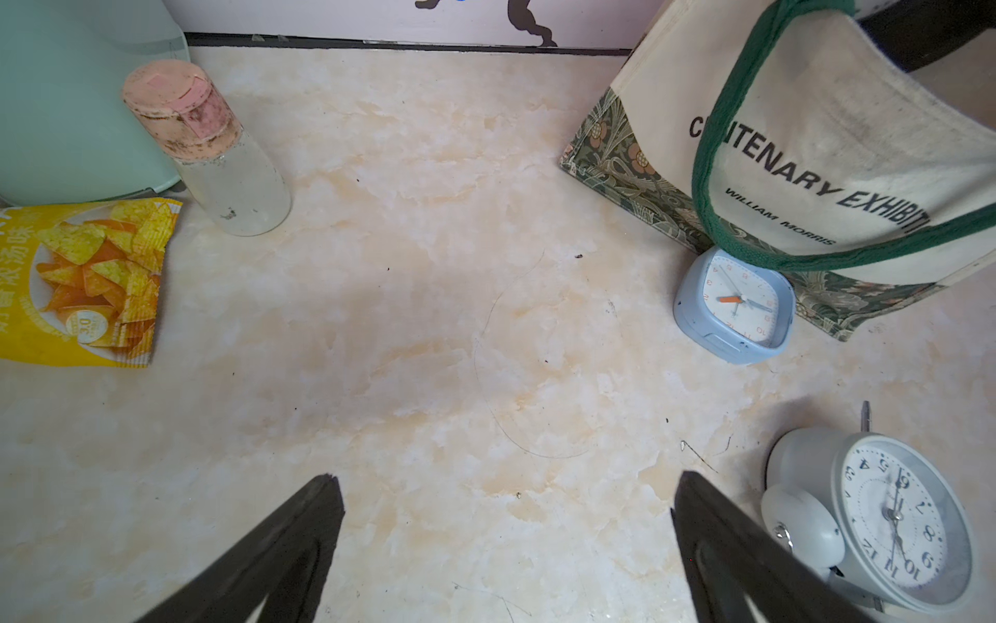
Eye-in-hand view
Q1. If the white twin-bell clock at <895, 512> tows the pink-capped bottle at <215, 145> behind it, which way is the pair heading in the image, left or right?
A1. right

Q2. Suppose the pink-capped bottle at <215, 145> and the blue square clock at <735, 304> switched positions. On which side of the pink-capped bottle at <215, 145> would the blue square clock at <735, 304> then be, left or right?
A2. left

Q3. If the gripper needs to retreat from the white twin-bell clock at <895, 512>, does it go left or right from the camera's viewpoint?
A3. left

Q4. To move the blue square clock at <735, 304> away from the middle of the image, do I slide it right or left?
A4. right

